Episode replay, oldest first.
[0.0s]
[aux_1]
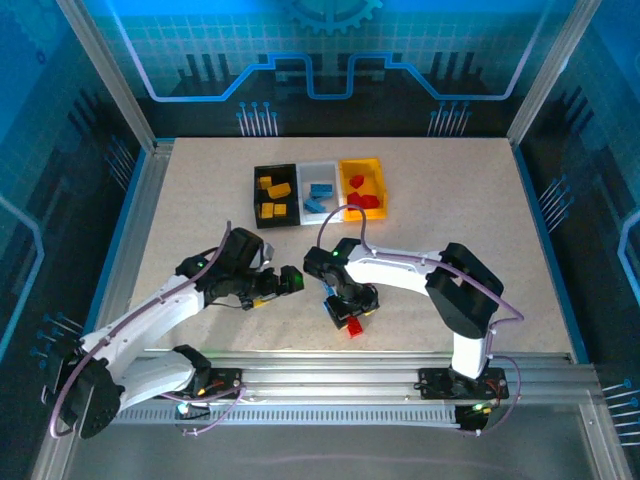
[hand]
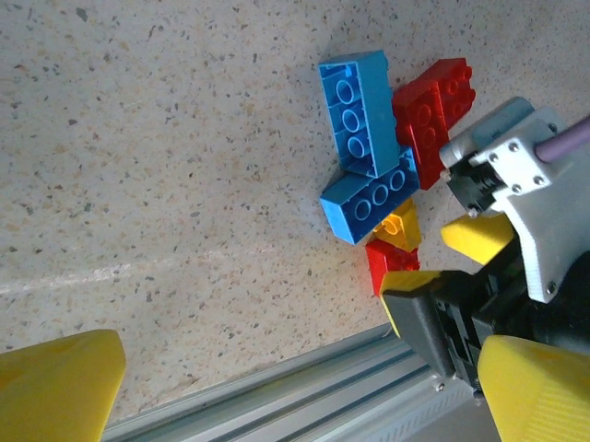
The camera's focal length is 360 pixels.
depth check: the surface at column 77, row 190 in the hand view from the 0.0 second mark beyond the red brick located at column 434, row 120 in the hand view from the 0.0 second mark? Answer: no
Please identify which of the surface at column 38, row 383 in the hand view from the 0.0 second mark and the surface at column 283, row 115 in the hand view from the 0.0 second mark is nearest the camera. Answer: surface at column 38, row 383 in the hand view from the 0.0 second mark
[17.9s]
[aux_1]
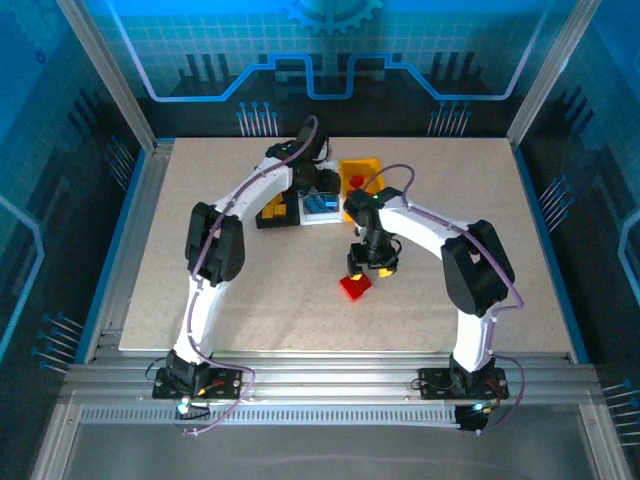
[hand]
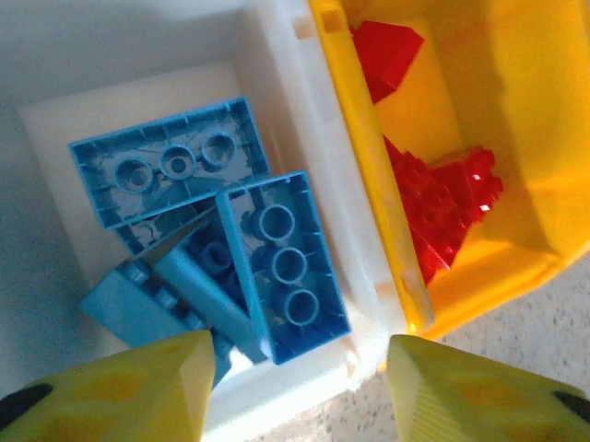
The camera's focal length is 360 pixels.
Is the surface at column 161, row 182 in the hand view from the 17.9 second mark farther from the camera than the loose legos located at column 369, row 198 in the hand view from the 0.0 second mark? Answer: no
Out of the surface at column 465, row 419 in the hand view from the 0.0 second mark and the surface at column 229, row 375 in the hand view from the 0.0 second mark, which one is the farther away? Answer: surface at column 465, row 419 in the hand view from the 0.0 second mark
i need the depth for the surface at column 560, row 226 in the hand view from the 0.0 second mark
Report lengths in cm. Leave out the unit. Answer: 14.4
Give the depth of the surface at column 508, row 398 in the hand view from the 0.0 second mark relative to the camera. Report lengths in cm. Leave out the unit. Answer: 8.1
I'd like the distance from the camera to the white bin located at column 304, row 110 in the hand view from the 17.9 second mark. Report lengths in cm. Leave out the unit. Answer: 11.8
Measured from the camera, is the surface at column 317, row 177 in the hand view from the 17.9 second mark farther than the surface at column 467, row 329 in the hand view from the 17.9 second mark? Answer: no
